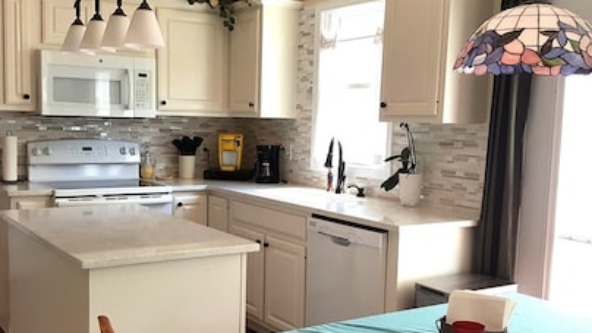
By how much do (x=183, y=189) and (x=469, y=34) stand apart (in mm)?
2134

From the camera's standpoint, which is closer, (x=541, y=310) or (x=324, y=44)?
(x=541, y=310)

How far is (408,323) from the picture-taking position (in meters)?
2.05

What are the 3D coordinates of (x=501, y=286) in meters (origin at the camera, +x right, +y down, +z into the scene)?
(0.94, 0.55, 3.19)

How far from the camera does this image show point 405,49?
137 inches

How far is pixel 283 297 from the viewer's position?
13.0 ft

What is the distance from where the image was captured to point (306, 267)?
12.2 ft

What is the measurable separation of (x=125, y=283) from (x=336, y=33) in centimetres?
267

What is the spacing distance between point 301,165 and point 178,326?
8.12 ft

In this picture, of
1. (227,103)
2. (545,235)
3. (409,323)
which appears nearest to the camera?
(409,323)

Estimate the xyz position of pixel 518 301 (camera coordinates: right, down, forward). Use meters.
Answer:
(0.74, 0.45, 2.32)

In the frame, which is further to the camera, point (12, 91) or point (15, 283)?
point (12, 91)

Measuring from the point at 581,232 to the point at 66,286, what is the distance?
2.15 metres

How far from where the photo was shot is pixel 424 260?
10.6ft

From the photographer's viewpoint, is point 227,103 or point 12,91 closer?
point 12,91

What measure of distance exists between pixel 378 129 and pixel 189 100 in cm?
143

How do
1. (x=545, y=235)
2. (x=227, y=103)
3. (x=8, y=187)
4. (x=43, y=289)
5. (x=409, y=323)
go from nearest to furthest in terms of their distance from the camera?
(x=409, y=323) < (x=43, y=289) < (x=545, y=235) < (x=8, y=187) < (x=227, y=103)

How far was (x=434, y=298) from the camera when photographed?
3050 millimetres

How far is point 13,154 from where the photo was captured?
4.44 meters

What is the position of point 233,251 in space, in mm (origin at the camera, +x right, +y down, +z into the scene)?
(-226, 308, 2528)

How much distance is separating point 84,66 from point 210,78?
0.90 meters

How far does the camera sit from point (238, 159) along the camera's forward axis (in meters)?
5.17

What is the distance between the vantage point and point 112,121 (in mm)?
4984
